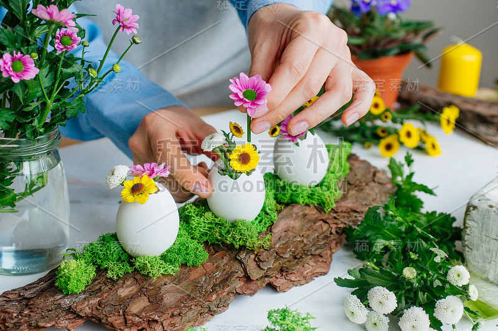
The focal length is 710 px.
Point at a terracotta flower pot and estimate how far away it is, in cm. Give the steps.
Position in the image: (386, 74)
Edge pixels: (375, 58), (399, 93)
Apparent span = √((399 − 375)² + (93 − 58)²) = 42 px
Real span ≈ 5.2 cm
Depth = focal length × real span / apparent span = 710 × 5.2 / 42 = 87.9 cm
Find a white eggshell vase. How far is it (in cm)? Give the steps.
Position in the image: (148, 224)
Edge pixels: (124, 248), (173, 199)
Apparent span = √((173 − 124)² + (248 − 199)²) = 69 px
Real span ≈ 5.7 cm
Depth = focal length × real span / apparent span = 710 × 5.7 / 69 = 58.7 cm
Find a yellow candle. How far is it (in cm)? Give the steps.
Position in the image: (460, 70)
Edge pixels: (457, 94), (463, 43)
Apparent span = √((463 − 457)² + (94 − 43)²) = 51 px
Real span ≈ 7.0 cm
Depth = focal length × real span / apparent span = 710 × 7.0 / 51 = 97.5 cm
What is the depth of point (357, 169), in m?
0.73
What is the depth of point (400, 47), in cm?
87.8
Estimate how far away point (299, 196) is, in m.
0.66
